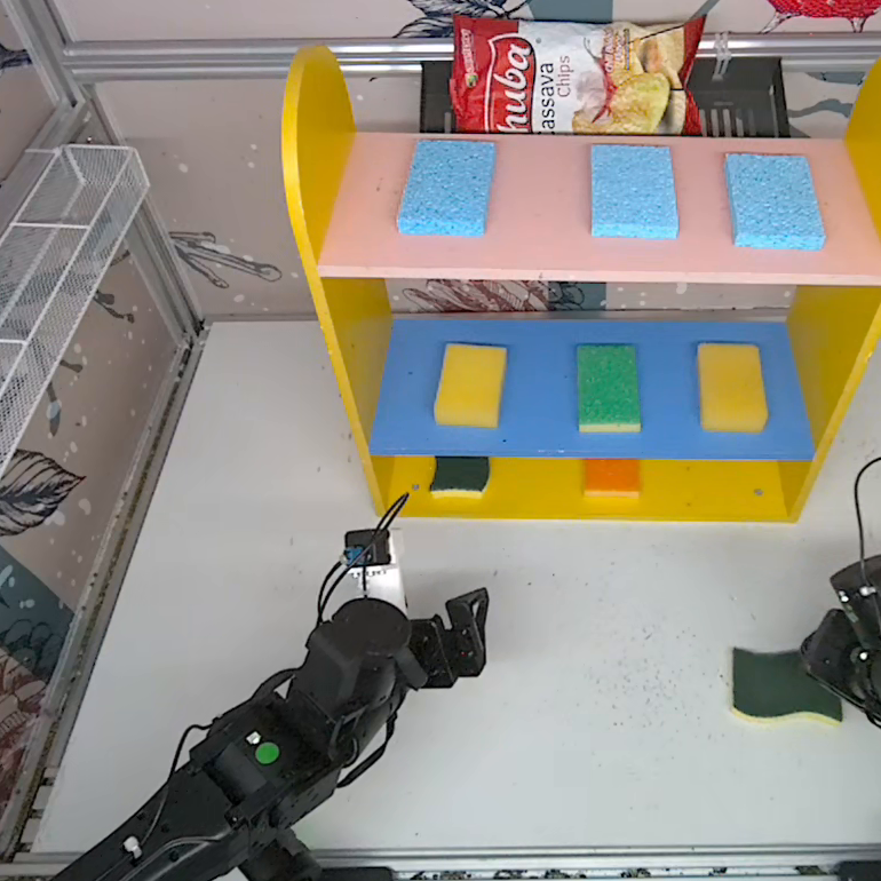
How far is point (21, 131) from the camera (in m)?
0.924
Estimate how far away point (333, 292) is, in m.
0.736
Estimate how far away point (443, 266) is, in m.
0.713
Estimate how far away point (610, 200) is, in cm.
74.2
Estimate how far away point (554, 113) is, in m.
0.895
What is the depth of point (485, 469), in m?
1.030
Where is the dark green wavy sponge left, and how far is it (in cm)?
(451, 471), 102.7 cm
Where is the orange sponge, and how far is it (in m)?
(604, 477), 1.025 m
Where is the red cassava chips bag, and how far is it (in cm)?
(508, 76), 88.1 cm
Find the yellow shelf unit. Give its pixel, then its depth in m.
(544, 327), 1.271 m
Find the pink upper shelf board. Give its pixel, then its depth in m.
(540, 228), 0.740 m
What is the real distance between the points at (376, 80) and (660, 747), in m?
0.823
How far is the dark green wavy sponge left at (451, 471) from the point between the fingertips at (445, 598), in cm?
24.2
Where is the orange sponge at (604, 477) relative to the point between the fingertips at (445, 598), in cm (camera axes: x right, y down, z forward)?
17.1, -9.4, 21.8
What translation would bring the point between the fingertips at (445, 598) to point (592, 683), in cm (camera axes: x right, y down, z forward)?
14.7, 10.9, 7.6
